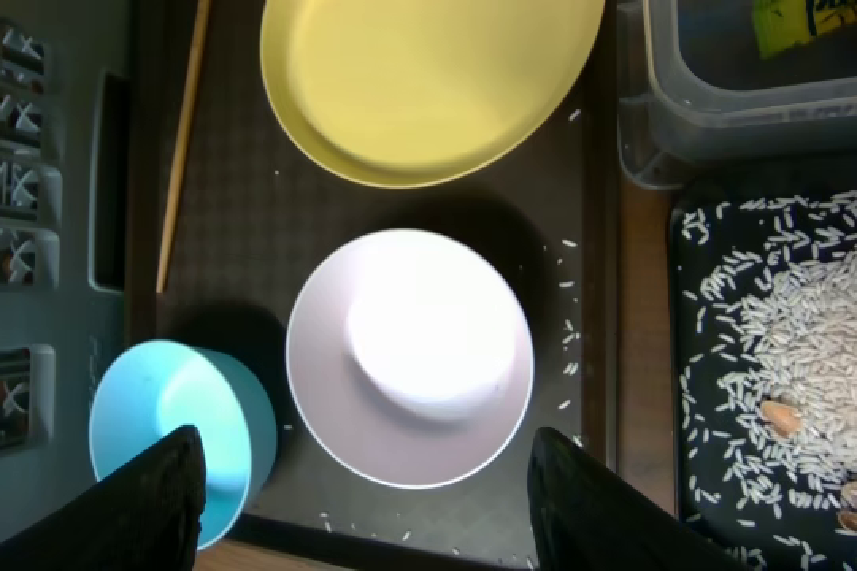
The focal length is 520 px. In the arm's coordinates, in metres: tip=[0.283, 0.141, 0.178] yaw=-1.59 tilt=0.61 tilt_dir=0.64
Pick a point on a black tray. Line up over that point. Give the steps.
Black tray: pixel (818, 176)
Where the gripper would land: (501, 367)
Error right in the picture ≈ 0.129 m
Error up in the picture ≈ 0.087 m
Picture right, in the arm's axes = (cos(yaw), sin(yaw)) = (cos(-1.59), sin(-1.59)) = (-0.019, -1.000)
Picture up, in the arm's axes = (-sin(yaw), cos(yaw)) = (1.000, -0.019)
Move = error right × picture right + error up × picture up = 0.129 × (-0.019, -1.000) + 0.087 × (1.000, -0.019) = (0.085, -0.131) m
New position = tip + move = (0.283, 0.141) + (0.085, -0.131) = (0.368, 0.010) m
Distance to move = √(0.085² + (-0.131)²) = 0.156 m
Lined up already (within 0.02 m)? 0.156 ≥ 0.02, so no
